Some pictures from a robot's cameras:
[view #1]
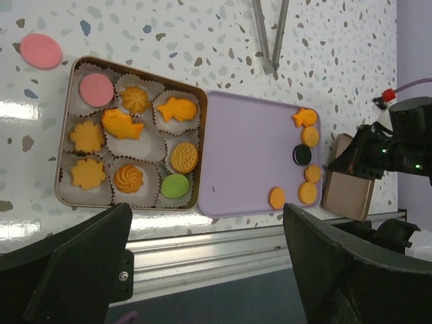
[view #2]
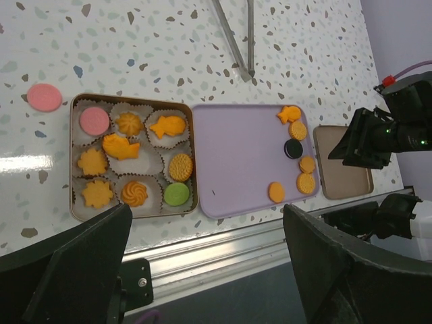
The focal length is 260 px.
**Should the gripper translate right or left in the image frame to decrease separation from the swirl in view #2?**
left

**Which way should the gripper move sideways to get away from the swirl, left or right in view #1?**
right

